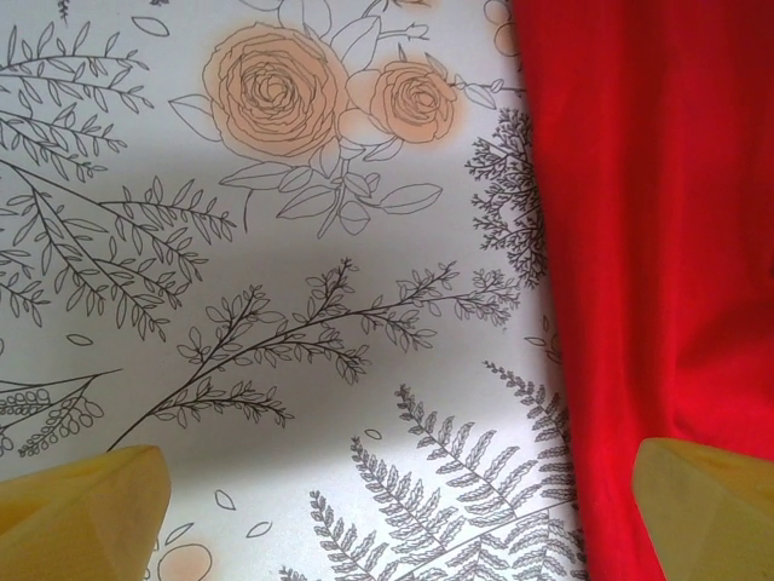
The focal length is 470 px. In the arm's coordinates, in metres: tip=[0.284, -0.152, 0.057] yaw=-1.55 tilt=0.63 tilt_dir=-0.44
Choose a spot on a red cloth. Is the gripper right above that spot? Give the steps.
Red cloth: at (651, 93)
Where the gripper would land: (355, 428)
Error right in the image: about 0.099 m
Error up in the image: about 0.105 m
Image right, in the arm's axes = (cos(yaw), sin(yaw)) = (cos(-1.55), sin(-1.55)) = (0.021, -1.000)
Image up, in the arm's axes = (-sin(yaw), cos(yaw)) = (1.000, 0.021)
Move = error right * image right + error up * image up = 0.099 * (0.021, -1.000) + 0.105 * (1.000, 0.021) = (0.107, -0.097) m
Target = tip + move = (0.284, -0.152) + (0.107, -0.097) = (0.391, -0.249) m
Length of the move = sqrt(0.107^2 + (-0.097)^2) = 0.144 m
Lined up (within 0.02 m)? 0.144 >= 0.02, so no
